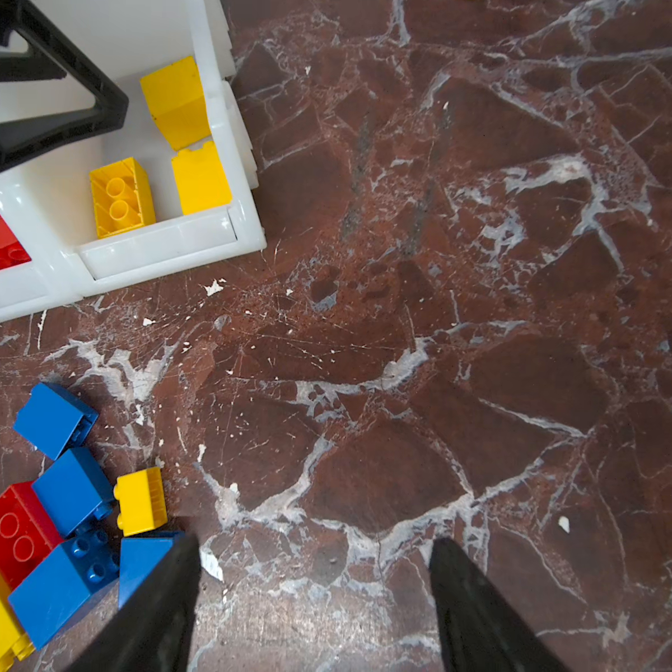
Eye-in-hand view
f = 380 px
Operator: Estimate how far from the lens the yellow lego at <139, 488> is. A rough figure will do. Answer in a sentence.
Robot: Its depth is about 9 inches.
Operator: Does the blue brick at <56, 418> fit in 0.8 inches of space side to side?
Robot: No.
